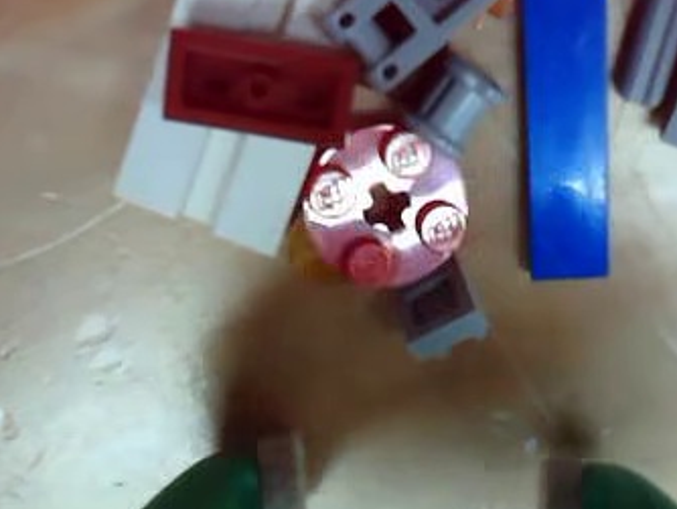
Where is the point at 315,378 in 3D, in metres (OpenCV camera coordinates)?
(-0.004, 0.022, 0.123)

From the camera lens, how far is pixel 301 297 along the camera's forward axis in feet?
0.394

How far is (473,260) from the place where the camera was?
0.380 ft

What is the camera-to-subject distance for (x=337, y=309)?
0.120 meters

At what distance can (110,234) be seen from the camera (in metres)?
0.121

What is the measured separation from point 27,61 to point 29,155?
0.014 m

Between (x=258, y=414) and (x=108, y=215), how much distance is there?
4.2 centimetres

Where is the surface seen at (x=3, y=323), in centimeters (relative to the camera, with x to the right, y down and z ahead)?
(-5.7, 1.2, 12.7)

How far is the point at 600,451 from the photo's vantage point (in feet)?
0.396

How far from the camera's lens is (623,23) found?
0.342 feet

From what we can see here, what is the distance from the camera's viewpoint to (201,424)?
0.127 m

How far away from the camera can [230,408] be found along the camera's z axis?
4.95 inches

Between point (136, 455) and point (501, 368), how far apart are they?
0.221 ft

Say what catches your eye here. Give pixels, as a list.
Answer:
- blue tile (566, 112)
- dark red plate (258, 86)
